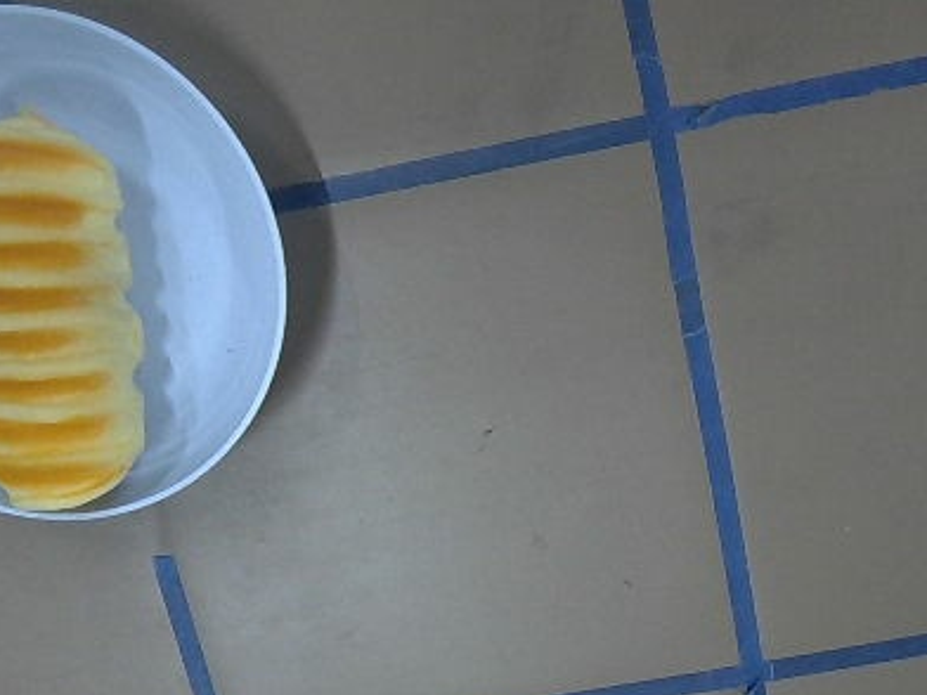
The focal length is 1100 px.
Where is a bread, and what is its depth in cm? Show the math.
Position in the image: (48, 322)
Opposite edges: (26, 112), (66, 507)
Size in the image = √((66 - 26)² + (507 - 112)²) = 397 px
Real size ≈ 15.2 cm
Distance = focal length × real size / size in the image = 1100 × 15.2 / 397 = 42.1 cm
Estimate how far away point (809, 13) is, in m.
0.425
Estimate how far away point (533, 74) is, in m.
0.432
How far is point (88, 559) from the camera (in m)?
0.485
